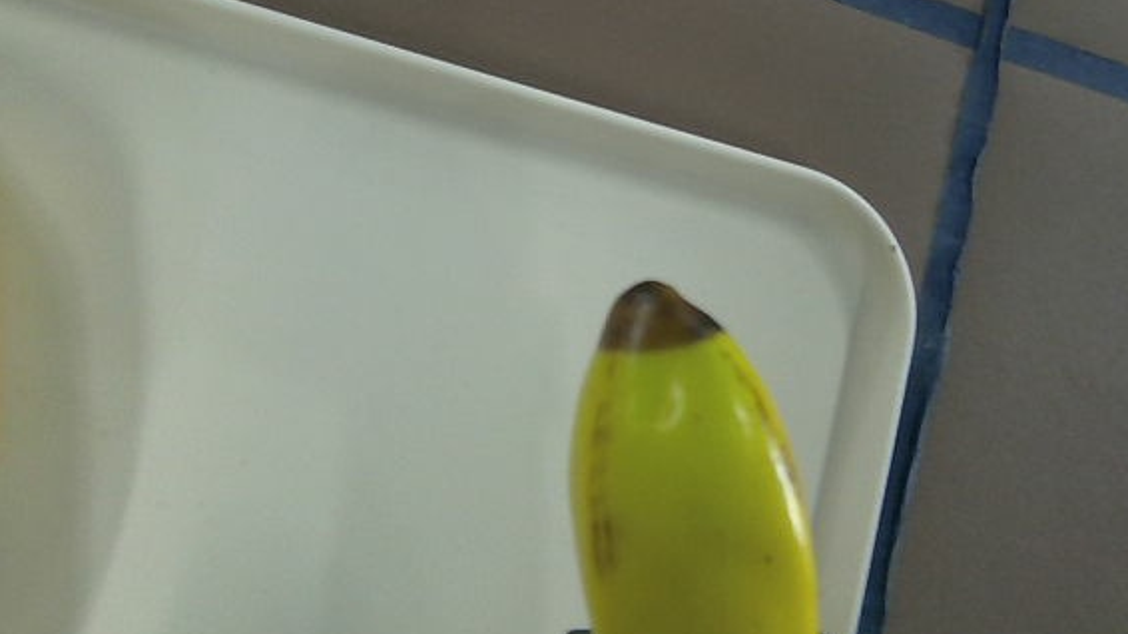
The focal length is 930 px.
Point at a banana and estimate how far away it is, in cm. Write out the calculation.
Location: (688, 505)
Opposite edges: (570, 489), (793, 465)
Span in pixels = sqrt((793 - 570)**2 + (489 - 465)**2) = 224 px
Physical span ~ 3.5 cm
Depth = focal length * physical span / span in pixels = 930 * 3.5 / 224 = 14.5 cm
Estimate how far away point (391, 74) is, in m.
0.216
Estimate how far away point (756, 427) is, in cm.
14.4
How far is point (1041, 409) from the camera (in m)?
0.243
